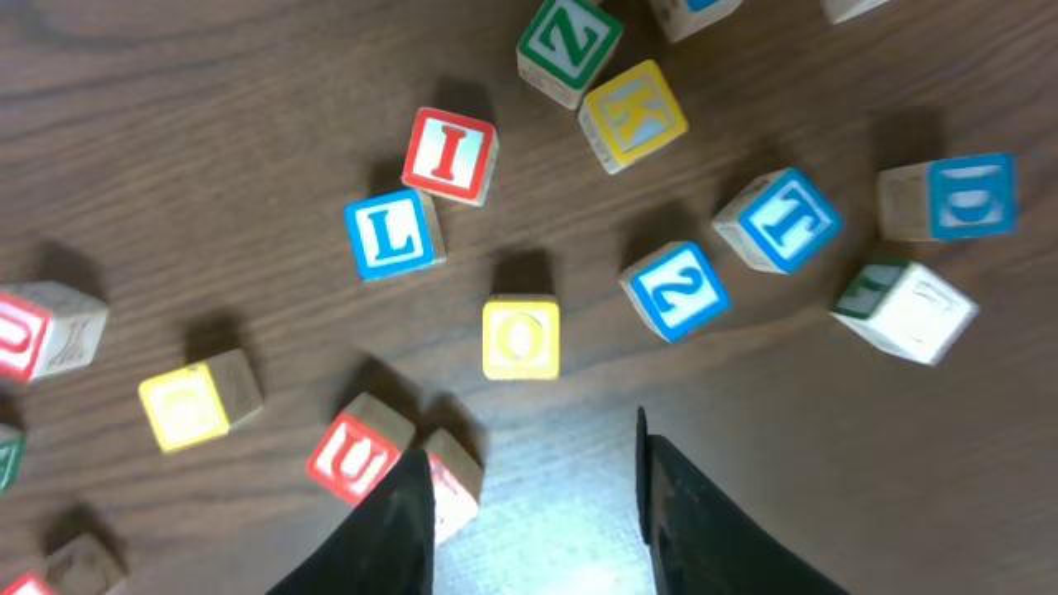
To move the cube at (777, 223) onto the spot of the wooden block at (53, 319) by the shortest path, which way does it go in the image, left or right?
left
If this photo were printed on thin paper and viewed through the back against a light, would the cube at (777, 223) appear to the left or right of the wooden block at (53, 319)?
left
